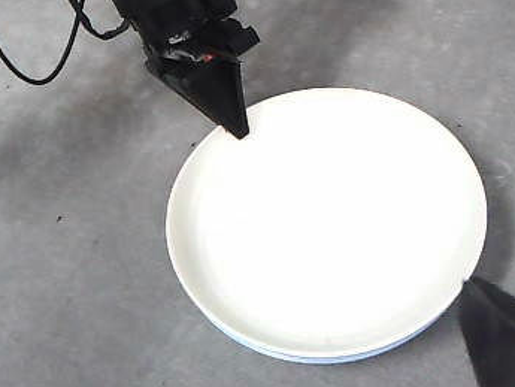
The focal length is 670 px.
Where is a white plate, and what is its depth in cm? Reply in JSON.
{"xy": [327, 230], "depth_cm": 45.9}
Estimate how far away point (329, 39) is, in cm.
57.9
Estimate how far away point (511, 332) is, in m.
0.102
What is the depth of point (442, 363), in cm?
39.4
